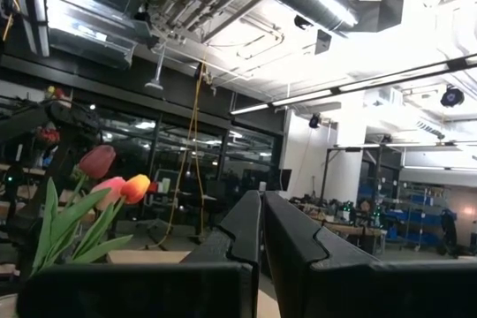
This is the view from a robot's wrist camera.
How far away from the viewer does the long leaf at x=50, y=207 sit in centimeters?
The camera is 35.5 cm from the long leaf at x=50, y=207.
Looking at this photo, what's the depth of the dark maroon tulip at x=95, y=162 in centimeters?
That's 37.8 cm.
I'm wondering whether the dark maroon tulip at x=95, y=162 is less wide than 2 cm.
Nope.
